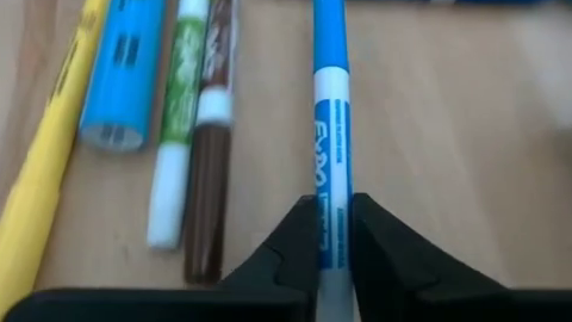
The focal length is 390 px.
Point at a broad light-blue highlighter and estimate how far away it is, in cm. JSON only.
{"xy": [132, 36], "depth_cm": 11.8}
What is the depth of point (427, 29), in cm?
16.2
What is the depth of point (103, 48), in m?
0.12
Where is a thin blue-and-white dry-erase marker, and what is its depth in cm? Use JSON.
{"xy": [328, 106], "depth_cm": 10.2}
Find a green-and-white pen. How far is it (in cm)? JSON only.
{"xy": [179, 96], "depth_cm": 11.9}
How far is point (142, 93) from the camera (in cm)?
11.3
